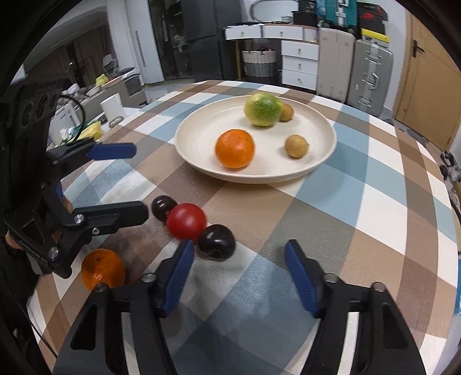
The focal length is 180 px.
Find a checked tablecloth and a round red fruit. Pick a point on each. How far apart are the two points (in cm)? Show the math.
Checked tablecloth: at (360, 231), depth ≈ 13.1 cm
Round red fruit: at (186, 221), depth ≈ 12.2 cm
Gap across the image ≈ 14.7 cm
Depth gap = 13.1 − 12.2 = 0.9 cm
Distance = √(gap across the image² + depth gap²) = √(14.7² + 0.9²) = 14.7 cm
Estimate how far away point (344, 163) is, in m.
0.184
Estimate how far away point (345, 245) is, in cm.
12.5
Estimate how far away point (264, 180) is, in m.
0.145
